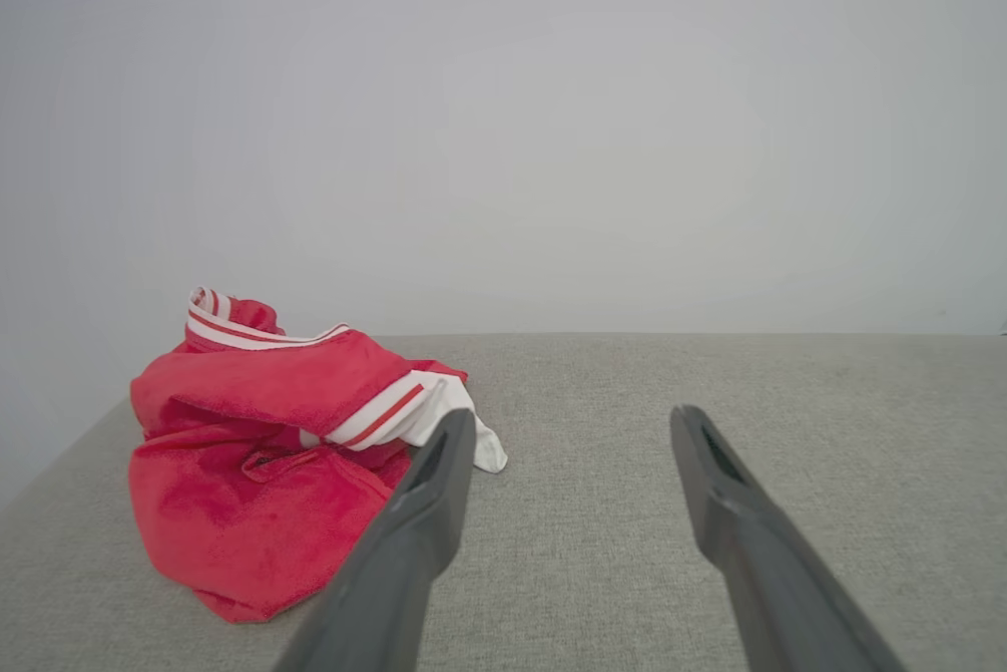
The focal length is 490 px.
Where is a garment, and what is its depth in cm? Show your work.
Pixel: (285, 417)
Edges: (166, 576), (349, 329)
Size in the image = sqrt((349 - 166)^2 + (576 - 329)^2) = 307 px
True size ≈ 14.6 cm
Distance from the camera = focal length * true size / size in the image = 490 * 14.6 / 307 = 23.3 cm
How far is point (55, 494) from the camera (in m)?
0.296
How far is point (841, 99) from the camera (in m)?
0.527
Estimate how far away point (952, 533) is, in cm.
25.5
